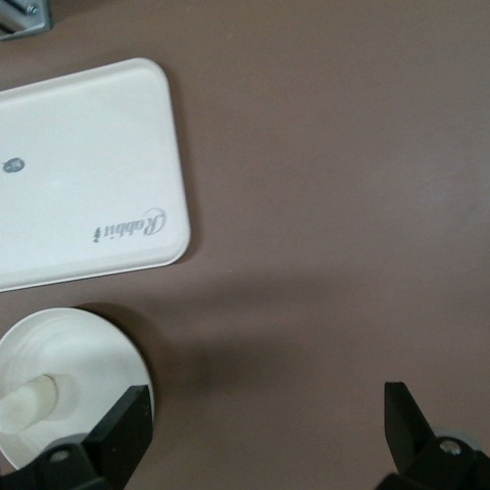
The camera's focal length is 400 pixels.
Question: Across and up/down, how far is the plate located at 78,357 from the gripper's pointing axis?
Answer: left: 0.227 m, down: 0.095 m

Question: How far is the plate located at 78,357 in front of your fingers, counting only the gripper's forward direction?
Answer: around 0.265 m

